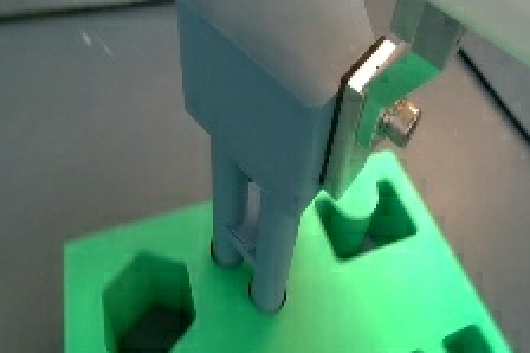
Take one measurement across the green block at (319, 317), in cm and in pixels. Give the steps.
Actual span ≈ 23.4 cm
Edges: (67, 317), (488, 317)
Span in pixels = 488 - 67 = 421 px
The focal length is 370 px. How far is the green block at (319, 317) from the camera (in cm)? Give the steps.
Distance = focal length · actual span / span in pixels = 370 · 23.4 / 421 = 20.6 cm
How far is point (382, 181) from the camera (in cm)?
26.0
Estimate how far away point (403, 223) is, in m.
0.253
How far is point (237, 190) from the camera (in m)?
0.170
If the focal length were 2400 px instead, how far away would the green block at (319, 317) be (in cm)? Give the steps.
Distance = focal length · actual span / span in pixels = 2400 · 23.4 / 421 = 133.4 cm
